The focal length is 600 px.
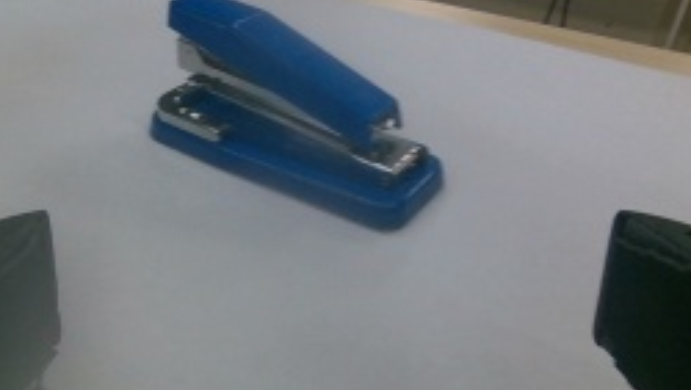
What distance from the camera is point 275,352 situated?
0.177m

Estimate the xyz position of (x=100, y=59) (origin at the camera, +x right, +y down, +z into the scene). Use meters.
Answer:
(-0.149, -0.082, 0.348)

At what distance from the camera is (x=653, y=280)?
0.281 ft

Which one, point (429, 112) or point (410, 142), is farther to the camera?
point (429, 112)

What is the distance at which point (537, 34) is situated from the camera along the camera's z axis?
0.478 m

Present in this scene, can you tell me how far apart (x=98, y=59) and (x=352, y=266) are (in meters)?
0.231

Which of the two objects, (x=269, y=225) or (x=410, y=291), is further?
(x=269, y=225)

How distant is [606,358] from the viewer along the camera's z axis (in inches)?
7.35

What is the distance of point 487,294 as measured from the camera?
8.06 inches

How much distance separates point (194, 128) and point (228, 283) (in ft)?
0.290

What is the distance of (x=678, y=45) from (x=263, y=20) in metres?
1.393

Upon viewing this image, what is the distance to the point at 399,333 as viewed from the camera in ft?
0.615

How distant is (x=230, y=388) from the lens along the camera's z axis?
0.542 ft

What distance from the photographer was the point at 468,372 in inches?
6.98

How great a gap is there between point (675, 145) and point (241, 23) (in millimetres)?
207

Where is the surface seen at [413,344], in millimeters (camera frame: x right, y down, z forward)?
(20, 45, 185)

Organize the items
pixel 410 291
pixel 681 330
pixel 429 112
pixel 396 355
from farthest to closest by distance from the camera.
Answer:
pixel 429 112, pixel 410 291, pixel 396 355, pixel 681 330

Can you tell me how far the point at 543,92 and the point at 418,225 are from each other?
146 millimetres

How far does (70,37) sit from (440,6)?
1.009ft

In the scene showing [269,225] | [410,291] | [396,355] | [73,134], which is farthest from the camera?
[73,134]

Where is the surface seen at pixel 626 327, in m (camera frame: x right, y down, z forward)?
(0.040, 0.019, 0.091)

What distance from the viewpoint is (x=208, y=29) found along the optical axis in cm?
24.8

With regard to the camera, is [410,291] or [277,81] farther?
[277,81]
